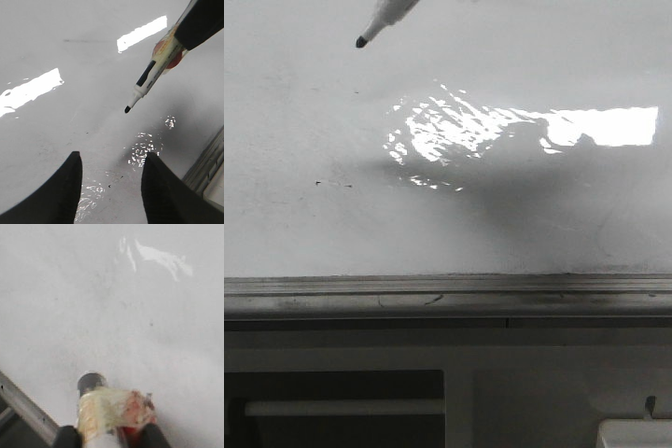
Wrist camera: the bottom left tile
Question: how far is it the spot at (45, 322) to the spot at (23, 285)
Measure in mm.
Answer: 46 millimetres.

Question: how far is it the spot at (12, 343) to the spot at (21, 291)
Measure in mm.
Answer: 52 millimetres.

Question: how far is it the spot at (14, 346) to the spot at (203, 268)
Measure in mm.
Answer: 204 millimetres.

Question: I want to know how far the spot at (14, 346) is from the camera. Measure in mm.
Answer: 372 millimetres.

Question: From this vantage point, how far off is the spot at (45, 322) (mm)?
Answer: 340 millimetres.

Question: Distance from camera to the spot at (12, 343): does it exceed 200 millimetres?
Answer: Yes.

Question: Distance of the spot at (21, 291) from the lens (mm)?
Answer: 362 millimetres.

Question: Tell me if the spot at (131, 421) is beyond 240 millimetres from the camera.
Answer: No.

